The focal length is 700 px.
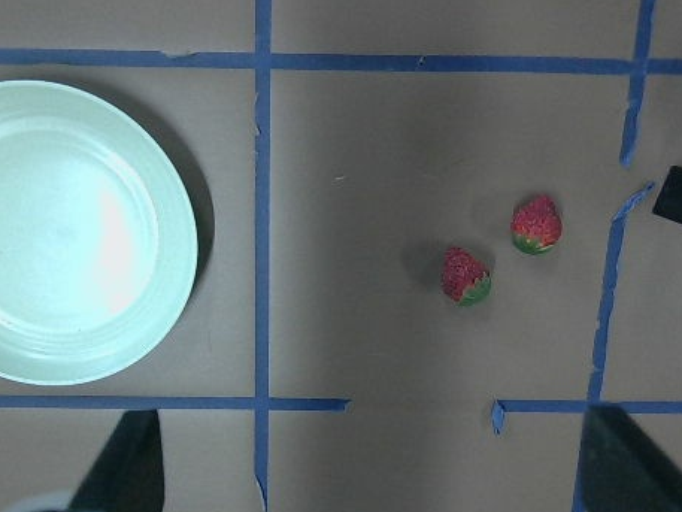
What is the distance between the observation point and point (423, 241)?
1.529ft

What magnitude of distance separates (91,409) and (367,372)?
19.7 centimetres

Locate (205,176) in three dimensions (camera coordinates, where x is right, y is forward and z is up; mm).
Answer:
(-88, 448, 51)

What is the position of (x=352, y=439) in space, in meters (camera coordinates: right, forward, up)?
(0.008, 0.503, -0.132)

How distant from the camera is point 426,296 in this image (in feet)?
1.56

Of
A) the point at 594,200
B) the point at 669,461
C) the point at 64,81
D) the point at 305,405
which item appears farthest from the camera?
the point at 305,405

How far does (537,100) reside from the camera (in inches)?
17.49

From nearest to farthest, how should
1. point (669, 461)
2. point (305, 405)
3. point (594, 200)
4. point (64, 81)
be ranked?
point (669, 461)
point (64, 81)
point (594, 200)
point (305, 405)

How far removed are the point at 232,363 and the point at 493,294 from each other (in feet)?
0.61

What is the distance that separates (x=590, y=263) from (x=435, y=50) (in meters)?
0.18

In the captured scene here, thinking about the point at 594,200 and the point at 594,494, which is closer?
the point at 594,494

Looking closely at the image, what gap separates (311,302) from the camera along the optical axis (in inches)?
18.66

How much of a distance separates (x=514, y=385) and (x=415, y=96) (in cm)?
21.4

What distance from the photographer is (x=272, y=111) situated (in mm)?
439

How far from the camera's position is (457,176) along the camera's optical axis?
17.93 inches

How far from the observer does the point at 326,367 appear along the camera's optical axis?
0.49 meters

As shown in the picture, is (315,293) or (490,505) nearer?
(315,293)

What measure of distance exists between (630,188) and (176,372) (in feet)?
1.08

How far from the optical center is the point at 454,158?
1.483 feet

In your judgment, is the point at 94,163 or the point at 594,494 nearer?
the point at 594,494

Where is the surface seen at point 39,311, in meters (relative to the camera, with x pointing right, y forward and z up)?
(-0.201, 0.460, -0.037)

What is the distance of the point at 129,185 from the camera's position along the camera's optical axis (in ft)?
1.45
